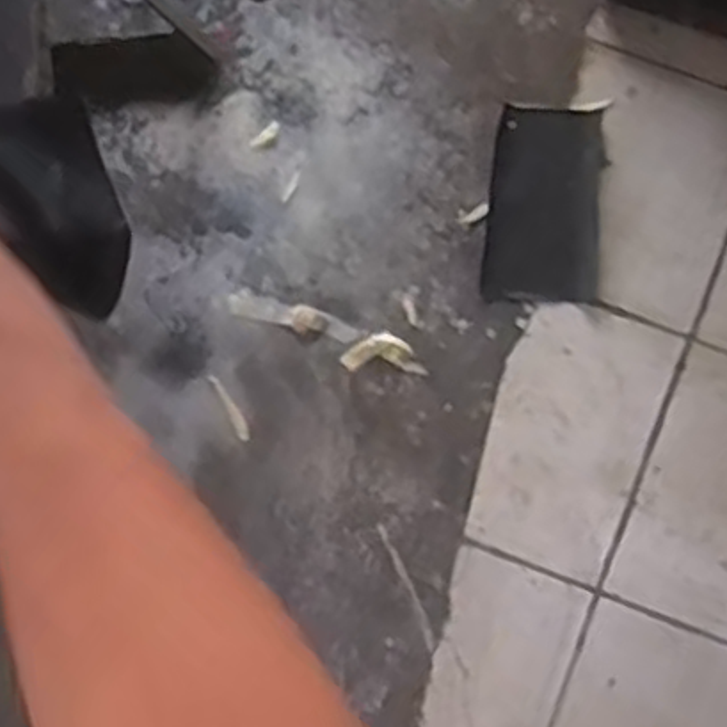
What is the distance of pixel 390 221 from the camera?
127.8 cm

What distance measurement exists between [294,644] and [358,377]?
93.5 centimetres

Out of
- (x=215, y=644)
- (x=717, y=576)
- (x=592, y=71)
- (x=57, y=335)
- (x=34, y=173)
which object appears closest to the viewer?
(x=215, y=644)

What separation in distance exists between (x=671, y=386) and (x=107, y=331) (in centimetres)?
66.7

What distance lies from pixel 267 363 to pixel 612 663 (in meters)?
0.522

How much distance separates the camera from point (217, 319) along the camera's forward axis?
4.172 feet

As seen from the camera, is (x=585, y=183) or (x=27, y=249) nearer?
(x=27, y=249)

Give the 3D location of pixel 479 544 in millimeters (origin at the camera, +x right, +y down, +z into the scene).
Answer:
(132, 206, 1201)

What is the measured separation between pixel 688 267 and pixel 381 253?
369 mm

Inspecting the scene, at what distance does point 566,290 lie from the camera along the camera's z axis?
122.9cm

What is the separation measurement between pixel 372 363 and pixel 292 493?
0.176m

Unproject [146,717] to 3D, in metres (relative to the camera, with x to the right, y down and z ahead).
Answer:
(-0.059, 0.097, 0.296)

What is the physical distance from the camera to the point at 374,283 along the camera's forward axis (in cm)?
125.9

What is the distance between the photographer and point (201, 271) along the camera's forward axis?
128.5 centimetres

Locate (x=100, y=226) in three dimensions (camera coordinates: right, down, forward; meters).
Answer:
(-0.114, -0.059, 0.464)

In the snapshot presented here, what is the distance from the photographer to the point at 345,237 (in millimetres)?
1276

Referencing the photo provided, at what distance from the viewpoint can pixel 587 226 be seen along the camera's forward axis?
1.232 metres

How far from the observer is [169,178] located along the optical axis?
1.307m

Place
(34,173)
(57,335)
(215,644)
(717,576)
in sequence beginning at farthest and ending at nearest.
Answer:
(717,576), (34,173), (57,335), (215,644)

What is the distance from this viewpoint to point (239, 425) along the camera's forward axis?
1.244 m

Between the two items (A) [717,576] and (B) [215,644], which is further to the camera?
(A) [717,576]

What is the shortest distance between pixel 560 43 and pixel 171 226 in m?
0.534

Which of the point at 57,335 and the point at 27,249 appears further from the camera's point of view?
the point at 27,249
